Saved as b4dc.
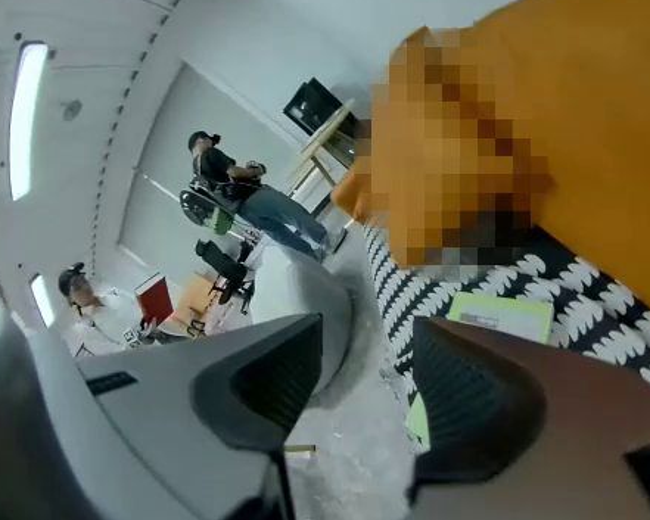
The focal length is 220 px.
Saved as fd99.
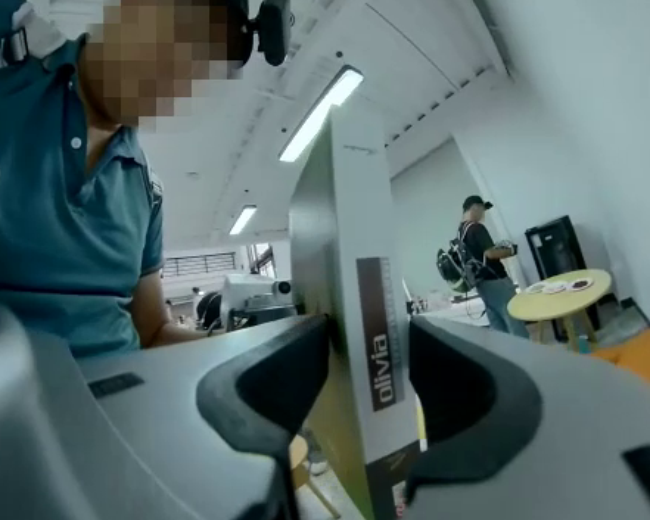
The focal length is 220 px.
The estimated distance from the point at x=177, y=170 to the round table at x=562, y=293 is 367 centimeters.
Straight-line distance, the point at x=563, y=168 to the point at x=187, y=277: 686 centimeters.
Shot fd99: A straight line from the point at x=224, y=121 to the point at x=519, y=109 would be 322 centimeters long.
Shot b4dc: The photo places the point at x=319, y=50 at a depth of 172 centimeters.
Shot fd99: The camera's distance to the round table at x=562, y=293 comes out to 79 centimeters.
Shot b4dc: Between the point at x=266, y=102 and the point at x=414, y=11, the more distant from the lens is the point at x=266, y=102.
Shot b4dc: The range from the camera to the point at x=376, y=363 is 100 centimeters.
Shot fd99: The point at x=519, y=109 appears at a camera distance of 152 centimeters.
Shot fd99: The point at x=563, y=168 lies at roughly 133 centimeters from the camera.
